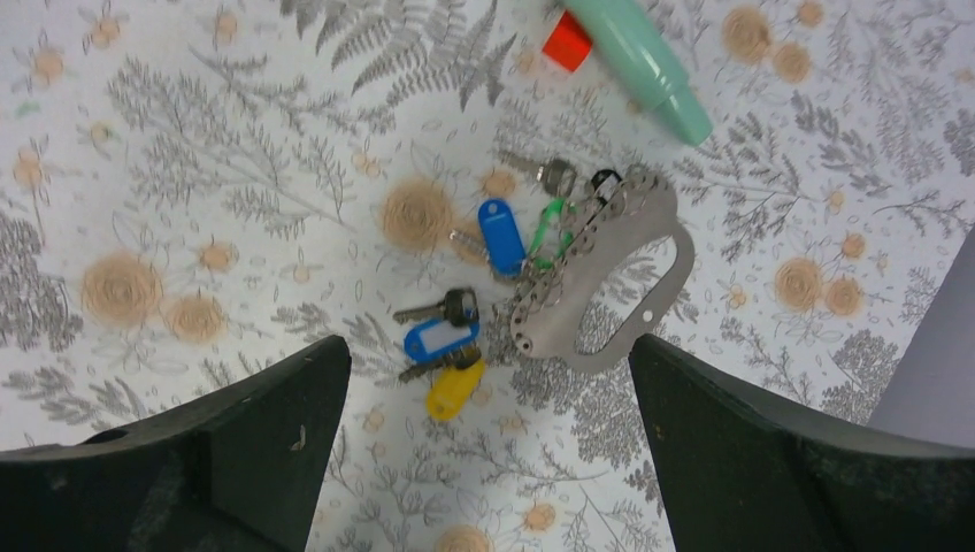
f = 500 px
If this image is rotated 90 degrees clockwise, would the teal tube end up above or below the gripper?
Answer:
below
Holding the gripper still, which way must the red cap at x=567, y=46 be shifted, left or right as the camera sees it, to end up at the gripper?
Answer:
left
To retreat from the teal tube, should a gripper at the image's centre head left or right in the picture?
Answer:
left
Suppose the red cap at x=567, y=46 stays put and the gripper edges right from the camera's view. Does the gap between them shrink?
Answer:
yes
